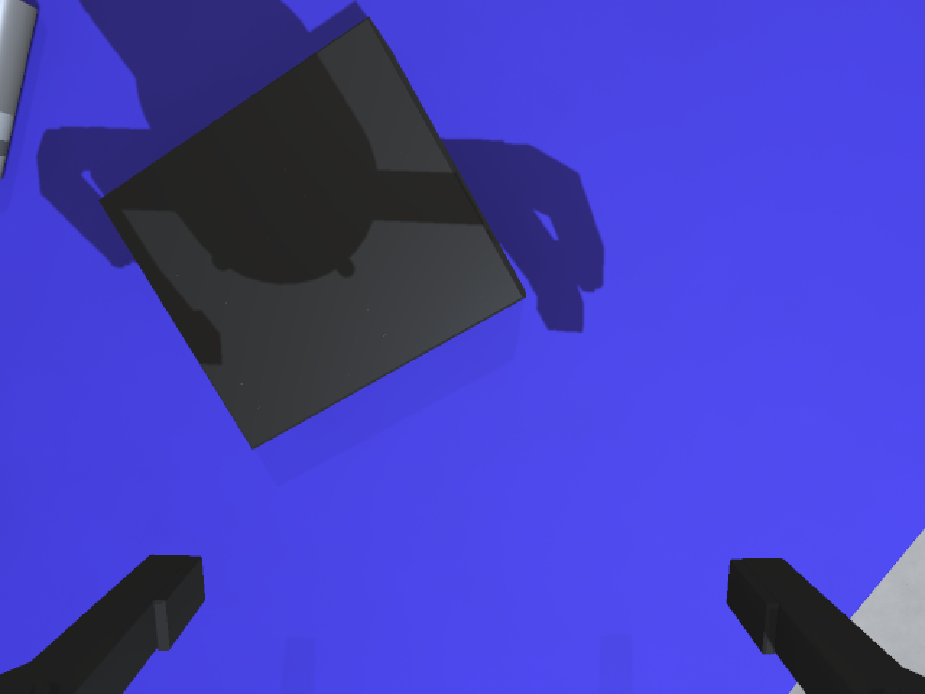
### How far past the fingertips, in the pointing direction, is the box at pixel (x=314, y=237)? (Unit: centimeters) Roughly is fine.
8 centimeters

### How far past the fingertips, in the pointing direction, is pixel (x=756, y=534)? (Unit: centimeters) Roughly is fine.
9 centimeters

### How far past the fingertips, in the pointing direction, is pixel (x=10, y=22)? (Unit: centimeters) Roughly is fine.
11 centimeters

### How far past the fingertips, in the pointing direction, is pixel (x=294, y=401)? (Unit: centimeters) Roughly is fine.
8 centimeters

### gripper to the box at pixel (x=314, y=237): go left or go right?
left

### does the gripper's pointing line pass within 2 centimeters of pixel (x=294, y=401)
no

